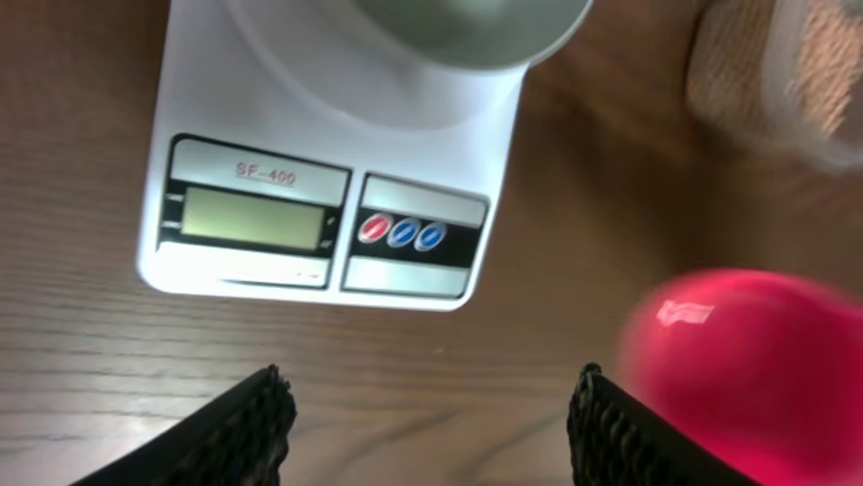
Left/right offset of the red scoop with respect to the end effector? Use mm. right: 91 mm
Figure out the distance from the fingertips to the scale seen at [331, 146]. Use mm. 121 mm
right of the claw: the display? Yes or no? no
What is the projected distance from the fingertips to the red scoop along the approach direction? Use mm. 30 mm
